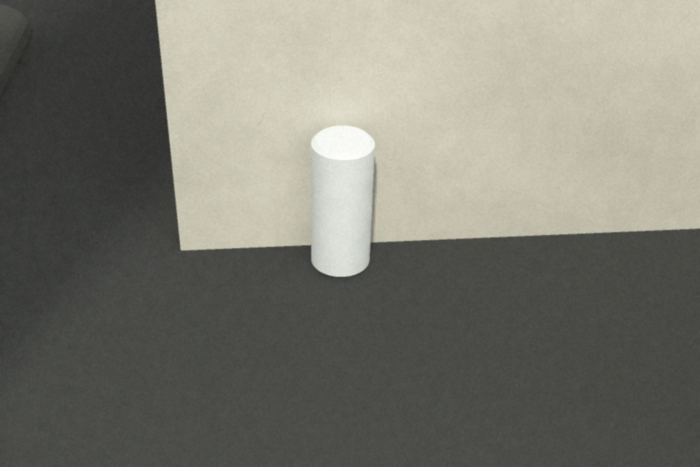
What's the z-distance of the cylinder at column 341, row 200 from the camera (cm)? Format: JSON
=> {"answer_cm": 26.8}
Distance of point column 205, row 193 relative to the cylinder at column 341, row 200 (cm)? Format: JSON
=> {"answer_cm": 4.4}
How far from the camera would you say point column 168, row 176 is (cm)? Format: JSON
=> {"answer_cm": 33.0}
What's the camera depth reading for point column 169, row 30 (cm)? Format: JSON
=> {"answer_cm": 25.2}
20 centimeters: is point column 499, row 98 farther than that from the camera? Format: JSON
=> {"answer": true}
At what distance from the camera does point column 205, row 193 appear (cm)? Format: JSON
=> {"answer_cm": 28.4}
Please verify whether the lens is less than 20 centimeters from point column 126, row 14. Format: JSON
=> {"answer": false}
